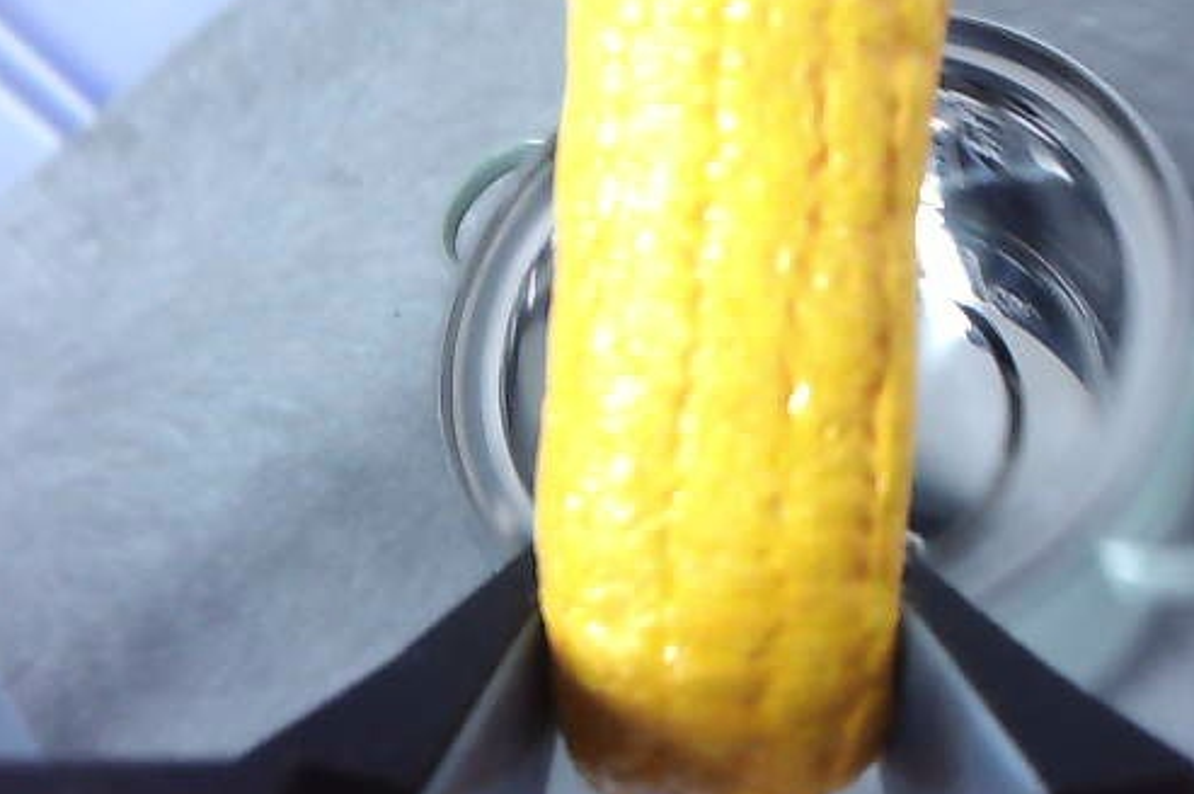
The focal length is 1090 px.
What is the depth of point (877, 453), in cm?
9.6
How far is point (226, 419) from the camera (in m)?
0.556
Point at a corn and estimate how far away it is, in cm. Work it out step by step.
Position in the image: (737, 260)
Edge pixels: (553, 285), (916, 304)
Size in pixels = √((916 − 553)² + (304 − 285)²) = 363 px
Actual size ≈ 3.3 cm
Distance from the camera = focal length × actual size ÷ size in pixels = 1090 × 3.3 ÷ 363 = 9.9 cm
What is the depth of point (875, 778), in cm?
8.0
